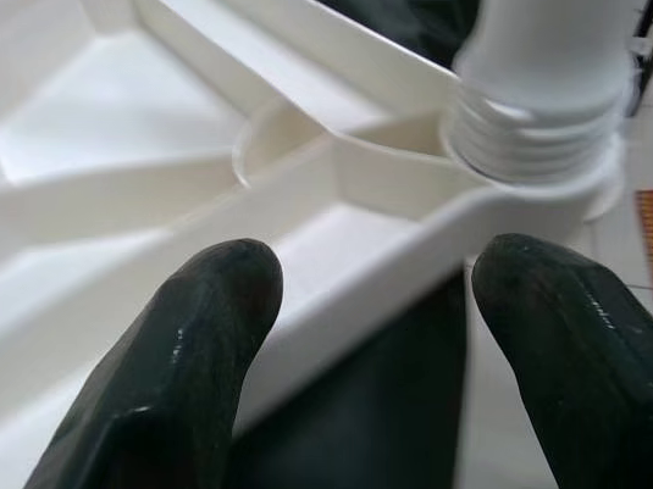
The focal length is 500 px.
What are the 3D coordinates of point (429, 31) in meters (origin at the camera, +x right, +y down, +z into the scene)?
(0.052, -0.109, 0.246)

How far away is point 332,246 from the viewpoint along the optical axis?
144 millimetres

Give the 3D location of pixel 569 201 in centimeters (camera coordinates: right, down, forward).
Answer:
(5.9, -1.1, 11.9)

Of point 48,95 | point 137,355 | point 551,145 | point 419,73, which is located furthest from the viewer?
point 48,95

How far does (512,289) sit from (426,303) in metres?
0.066

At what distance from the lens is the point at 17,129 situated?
0.208 m

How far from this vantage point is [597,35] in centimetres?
9.7

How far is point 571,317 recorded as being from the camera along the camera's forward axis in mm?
67

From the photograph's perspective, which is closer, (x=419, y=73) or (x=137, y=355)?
(x=137, y=355)

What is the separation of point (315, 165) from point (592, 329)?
96 millimetres

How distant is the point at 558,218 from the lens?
0.124 meters

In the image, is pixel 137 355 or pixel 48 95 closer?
pixel 137 355

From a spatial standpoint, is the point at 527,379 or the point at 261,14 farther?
the point at 261,14

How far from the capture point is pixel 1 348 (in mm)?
116

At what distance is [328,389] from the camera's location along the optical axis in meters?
0.126

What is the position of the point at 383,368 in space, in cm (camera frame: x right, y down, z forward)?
(1.5, 3.3, 13.1)

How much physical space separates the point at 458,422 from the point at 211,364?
9.9 centimetres

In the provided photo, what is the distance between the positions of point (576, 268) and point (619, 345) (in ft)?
0.050

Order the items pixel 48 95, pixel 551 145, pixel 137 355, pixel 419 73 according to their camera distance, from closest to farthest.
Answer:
pixel 137 355, pixel 551 145, pixel 419 73, pixel 48 95

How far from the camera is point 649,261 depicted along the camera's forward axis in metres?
0.877

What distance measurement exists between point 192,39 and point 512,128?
156mm

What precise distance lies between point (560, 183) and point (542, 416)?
0.218ft

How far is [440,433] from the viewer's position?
0.134 metres
